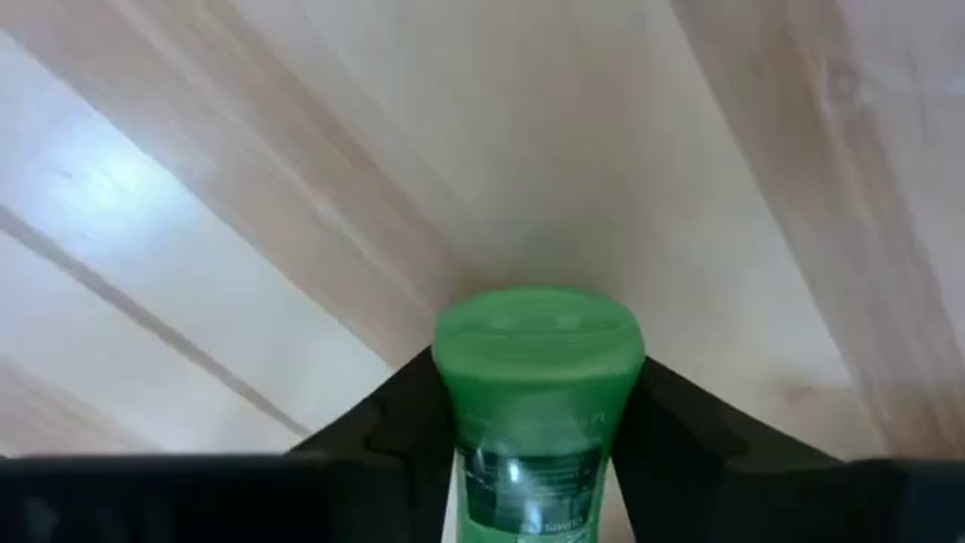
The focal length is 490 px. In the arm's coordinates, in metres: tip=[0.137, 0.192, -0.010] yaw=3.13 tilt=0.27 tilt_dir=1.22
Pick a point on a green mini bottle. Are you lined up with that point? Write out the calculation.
Green mini bottle: at (537, 347)
Where the gripper would land: (530, 357)
Offset right in the image ≈ 0.001 m
Offset up in the image ≈ 0.022 m
Image right, in the arm's axes = (cos(yaw), sin(yaw)) = (cos(3.13), sin(3.13)) = (-1.000, 0.012)
Image up, in the arm's axes = (-sin(yaw), cos(yaw)) = (-0.012, -1.000)
Move = offset right × image right + offset up × image up = 0.001 × (-1.000, 0.012) + 0.022 × (-0.012, -1.000) = (-0.001, -0.022) m
Goal = tip + move = (0.137, 0.192) + (-0.001, -0.022) = (0.136, 0.170) m
Distance to move = √((-0.001)² + (-0.022)²) = 0.022 m
Lined up (within 0.02 m)? 0.022 ≥ 0.02, so no
